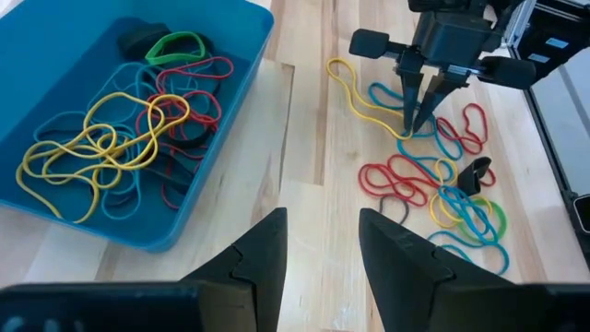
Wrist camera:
**Question:** Which of these is closer to the viewer: the spot at pixel (219, 68) or the spot at pixel (486, 133)?
**Answer:** the spot at pixel (219, 68)

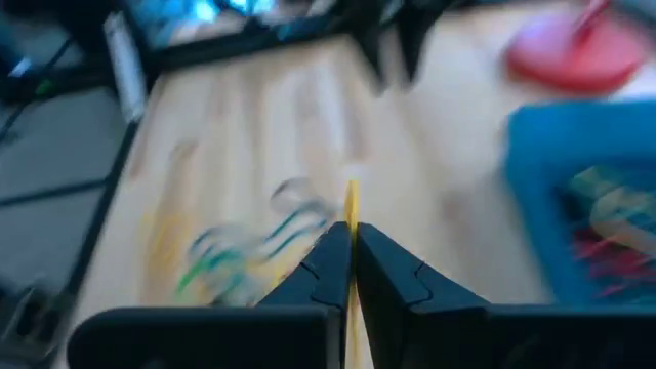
**Question:** Which of these is closer to the viewer: the spot at pixel (85, 259) or the spot at pixel (52, 291)?
**Answer:** the spot at pixel (52, 291)

